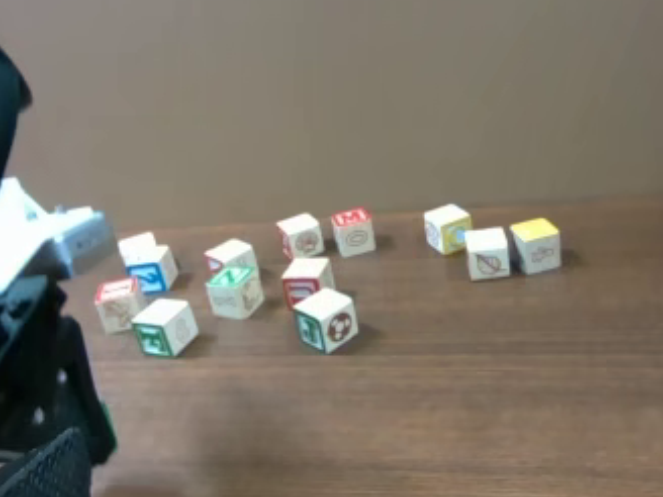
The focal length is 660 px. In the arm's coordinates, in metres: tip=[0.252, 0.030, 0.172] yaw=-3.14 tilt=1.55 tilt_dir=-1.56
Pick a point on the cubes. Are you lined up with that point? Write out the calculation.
Cubes: at (235, 287)
Spot straight below the gripper: below the image
Offset right in the image ≈ -0.153 m
Offset up in the image ≈ 0.355 m
Image right, in the arm's axes = (cos(yaw), sin(yaw)) = (cos(-3.14), sin(-3.14)) = (-1.000, -0.002)
Image up, in the arm's axes = (-sin(yaw), cos(yaw)) = (0.002, -1.000)
Move = offset right × image right + offset up × image up = -0.153 × (-1.000, -0.002) + 0.355 × (0.002, -1.000) = (0.154, -0.355) m
Target = tip + move = (0.252, 0.030) + (0.154, -0.355) = (0.406, -0.325) m
Length of the move = √(0.154² + (-0.355)²) = 0.387 m
Lined up (within 0.02 m)? 0.387 ≥ 0.02, so no
